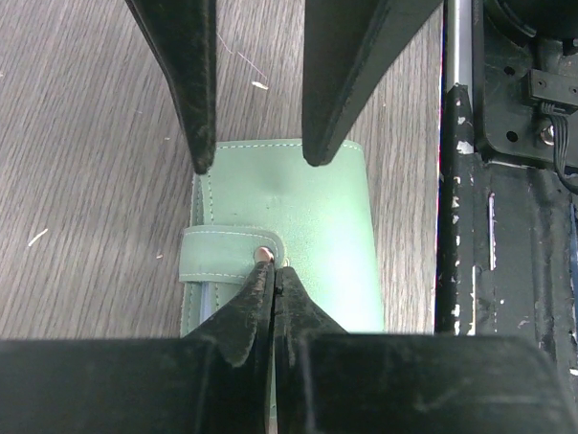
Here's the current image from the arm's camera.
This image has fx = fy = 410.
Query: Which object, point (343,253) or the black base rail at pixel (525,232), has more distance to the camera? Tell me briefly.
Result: Farther: the black base rail at pixel (525,232)
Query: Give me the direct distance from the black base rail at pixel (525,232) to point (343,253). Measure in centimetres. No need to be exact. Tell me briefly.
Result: Somewhere around 10 centimeters.
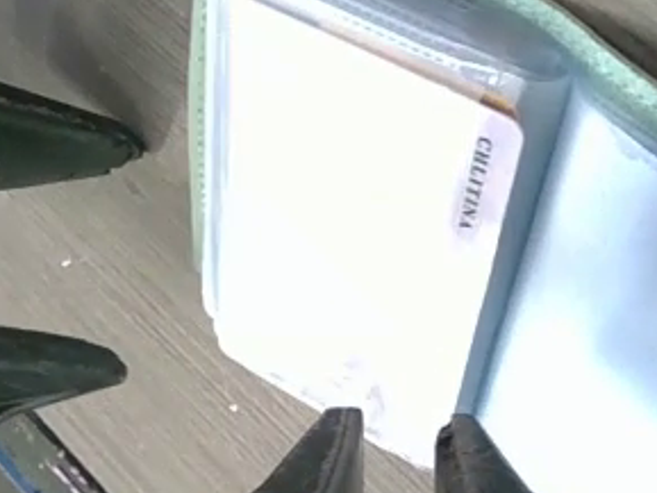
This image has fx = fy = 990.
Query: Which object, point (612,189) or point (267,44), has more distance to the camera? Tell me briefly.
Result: Farther: point (267,44)
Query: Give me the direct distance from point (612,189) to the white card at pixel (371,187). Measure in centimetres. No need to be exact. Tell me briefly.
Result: Somewhere around 4 centimeters.
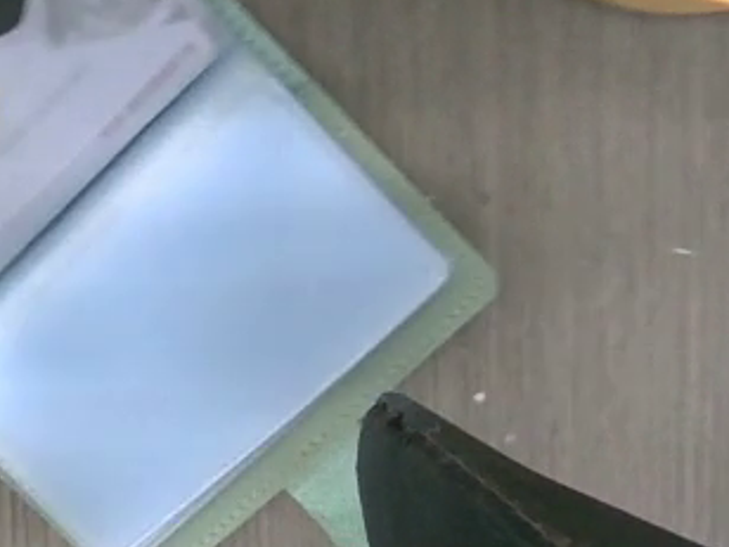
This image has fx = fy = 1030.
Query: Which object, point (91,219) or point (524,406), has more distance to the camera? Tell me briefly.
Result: Farther: point (524,406)
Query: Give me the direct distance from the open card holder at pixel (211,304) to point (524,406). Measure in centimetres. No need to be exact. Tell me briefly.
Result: Somewhere around 7 centimeters.
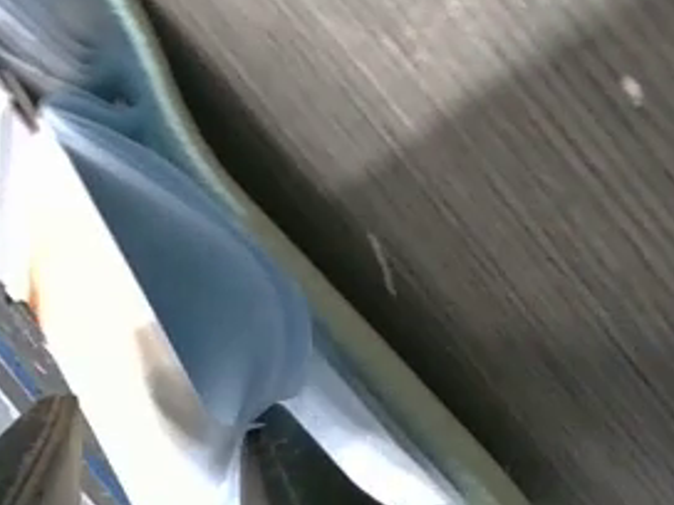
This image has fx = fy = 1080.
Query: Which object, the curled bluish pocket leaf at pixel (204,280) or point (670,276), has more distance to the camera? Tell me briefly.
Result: Farther: the curled bluish pocket leaf at pixel (204,280)
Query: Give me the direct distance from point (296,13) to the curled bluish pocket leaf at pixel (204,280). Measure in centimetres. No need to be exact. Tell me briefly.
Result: Somewhere around 3 centimeters.
